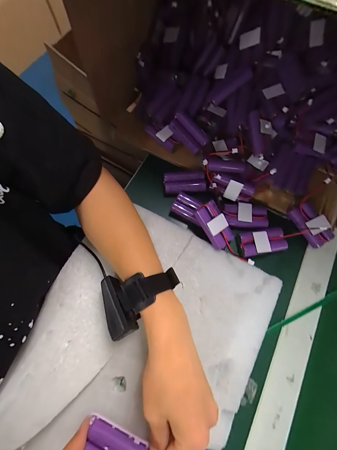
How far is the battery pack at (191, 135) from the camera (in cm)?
32.4
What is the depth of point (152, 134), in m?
0.34
